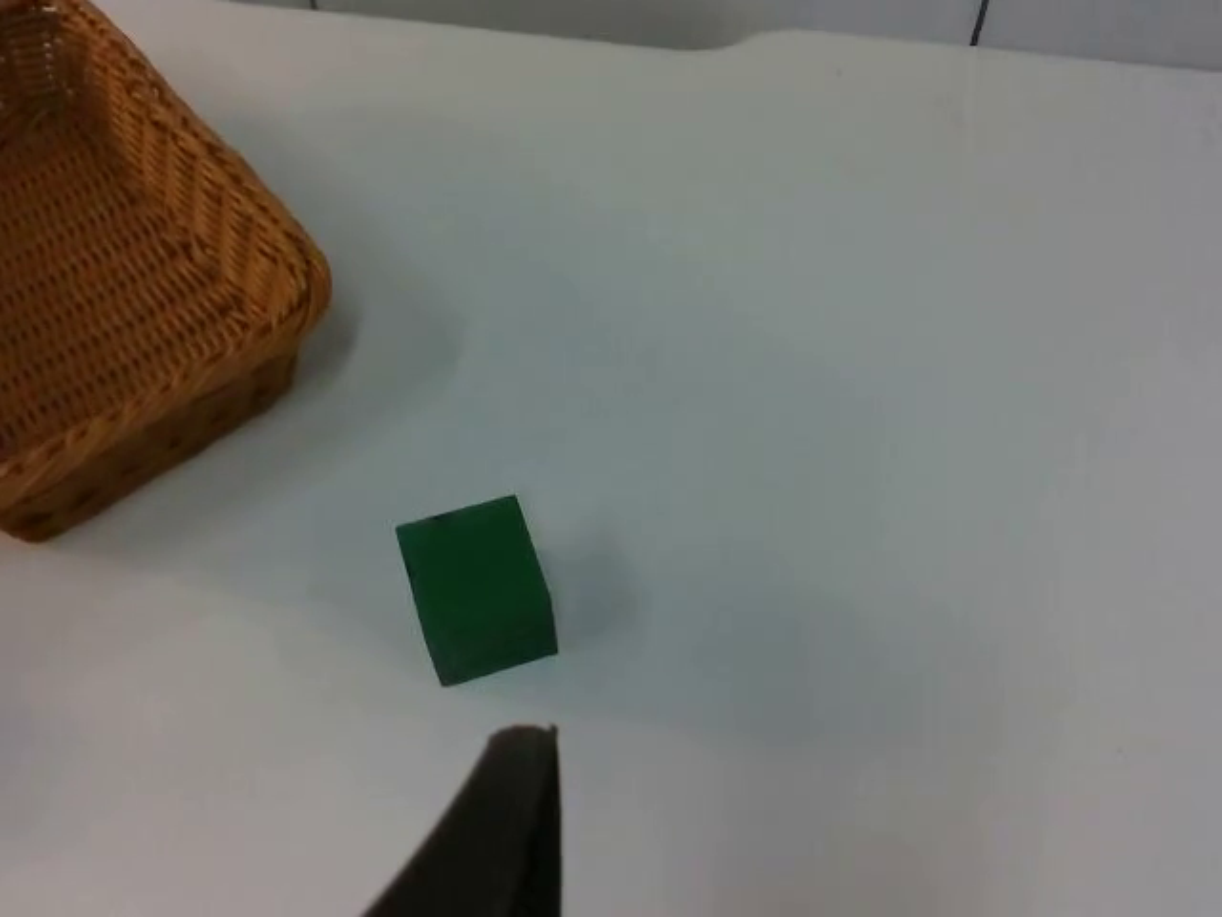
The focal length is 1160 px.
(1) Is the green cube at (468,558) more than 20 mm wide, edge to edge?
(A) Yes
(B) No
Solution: A
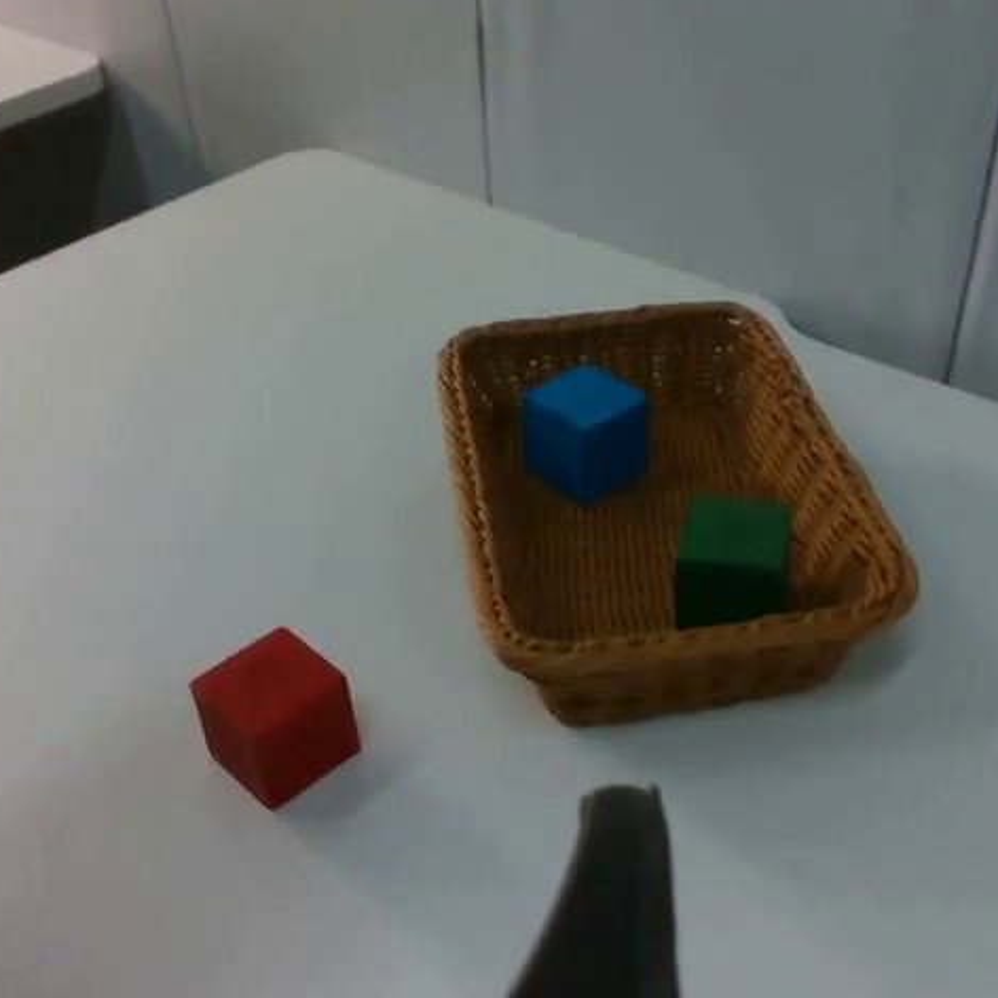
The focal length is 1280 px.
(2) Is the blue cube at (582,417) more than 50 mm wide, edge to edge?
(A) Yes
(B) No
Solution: A
